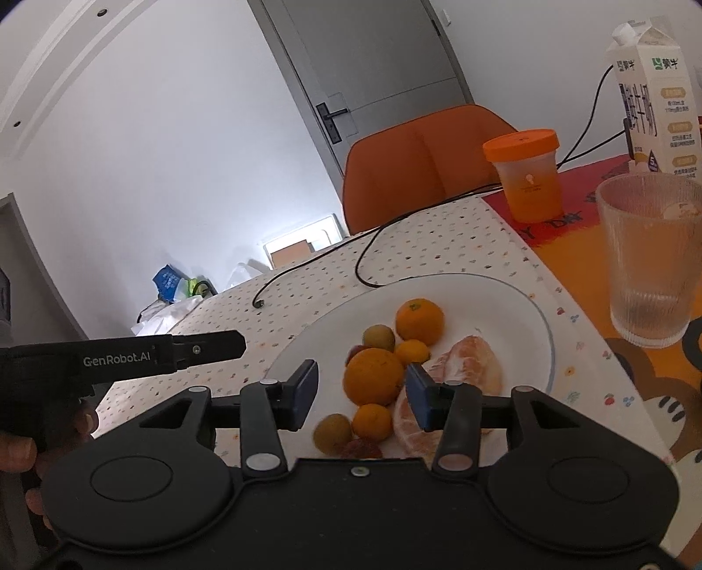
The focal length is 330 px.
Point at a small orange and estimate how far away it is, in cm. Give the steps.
Pixel: (420, 317)
Opposite edges: (396, 314), (443, 327)
Size in the image = √((443 − 396)² + (327 − 314)²) = 49 px
Physical size ≈ 3.8 cm
Distance = focal length × physical size / size in the image = 330 × 3.8 / 49 = 25.6 cm
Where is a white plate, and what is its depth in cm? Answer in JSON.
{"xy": [481, 305], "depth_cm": 23.2}
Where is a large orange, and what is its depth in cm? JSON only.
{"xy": [374, 376], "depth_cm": 20.3}
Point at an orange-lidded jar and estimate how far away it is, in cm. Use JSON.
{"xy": [522, 157], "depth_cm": 32.3}
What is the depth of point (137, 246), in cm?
185.7
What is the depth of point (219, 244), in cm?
187.6
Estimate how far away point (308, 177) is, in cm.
170.7
